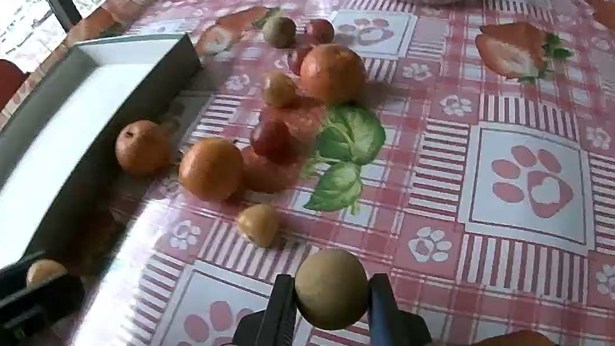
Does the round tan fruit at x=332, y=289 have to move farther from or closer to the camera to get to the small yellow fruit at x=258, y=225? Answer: farther
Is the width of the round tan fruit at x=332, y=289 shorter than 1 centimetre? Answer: no
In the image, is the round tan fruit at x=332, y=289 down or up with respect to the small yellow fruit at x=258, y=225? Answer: down
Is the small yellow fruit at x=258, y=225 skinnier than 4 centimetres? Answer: yes
